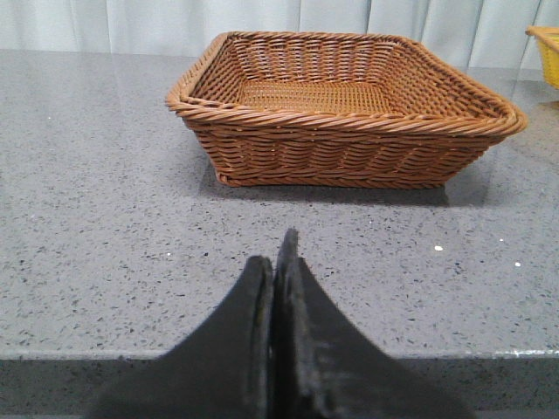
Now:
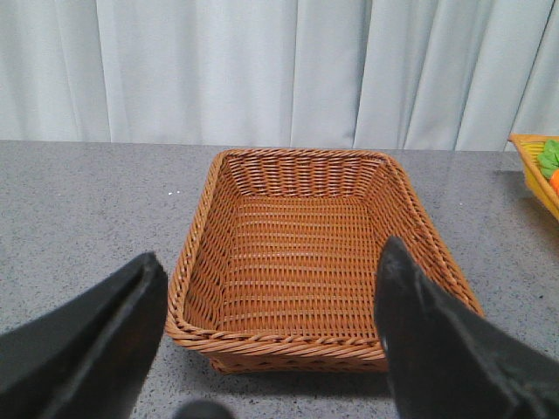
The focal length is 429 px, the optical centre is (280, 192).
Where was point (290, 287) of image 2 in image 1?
hidden
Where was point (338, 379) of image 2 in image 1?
[357, 192]
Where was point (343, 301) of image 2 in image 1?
hidden
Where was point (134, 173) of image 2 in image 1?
[134, 71]
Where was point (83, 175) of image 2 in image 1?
[81, 71]
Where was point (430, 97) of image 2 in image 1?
out of view
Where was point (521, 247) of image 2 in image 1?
[545, 120]
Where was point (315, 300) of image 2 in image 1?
hidden
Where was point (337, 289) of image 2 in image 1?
hidden
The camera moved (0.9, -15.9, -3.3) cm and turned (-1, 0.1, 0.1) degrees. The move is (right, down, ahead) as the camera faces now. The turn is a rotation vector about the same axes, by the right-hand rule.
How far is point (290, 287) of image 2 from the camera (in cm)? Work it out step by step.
Same point in image 1: hidden, so can't triangulate
Depth by eye ≈ 43.3 cm
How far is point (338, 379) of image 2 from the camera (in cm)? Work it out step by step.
Same point in image 1: (357, 192)
Lens distortion: small
Without the rotation = (357, 192) rotated by (1, -0.1, -0.1) degrees = (356, 184)
Disparity in y = 184 - 379 = -195 px
Pixels from centre = 184 - 192 = -8 px
Depth = (focal length × move down - pixels from centre × move ahead) / disparity = (429 × (-15.9) - (-8) × (-3.3)) / (-195) = (-6821.1 - 26.4) / (-195) = -6847.5 / (-195) = 35.1 cm
